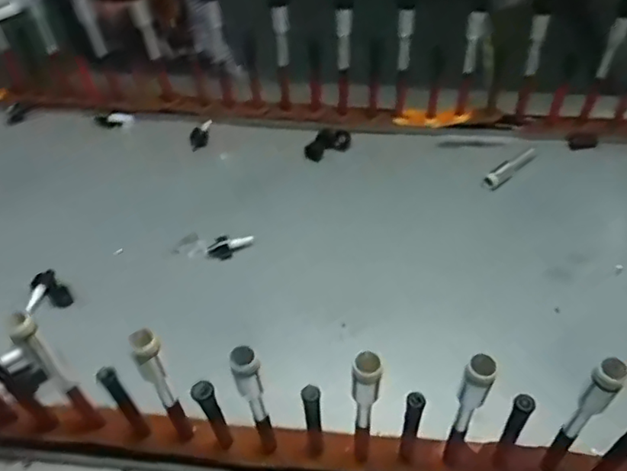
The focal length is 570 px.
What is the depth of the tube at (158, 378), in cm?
57.6
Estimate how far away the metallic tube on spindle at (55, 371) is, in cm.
58.9
